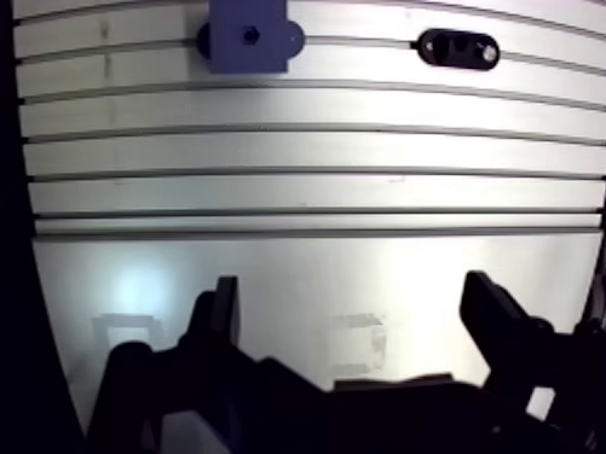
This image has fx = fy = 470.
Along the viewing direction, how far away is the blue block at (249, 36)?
423 millimetres
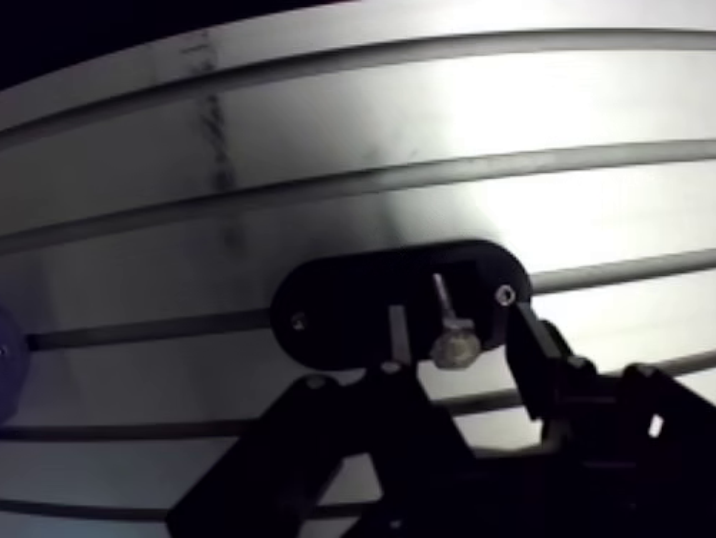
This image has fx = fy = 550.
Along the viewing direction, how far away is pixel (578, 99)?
204 millimetres
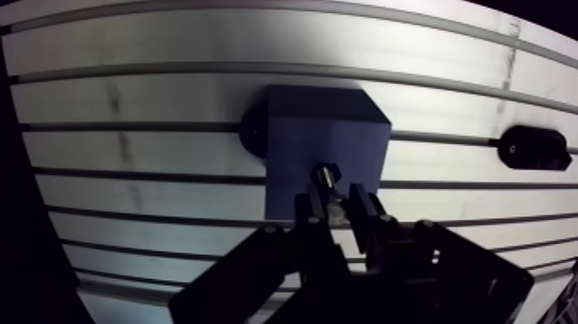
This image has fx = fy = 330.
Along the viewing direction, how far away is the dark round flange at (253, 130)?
251 millimetres
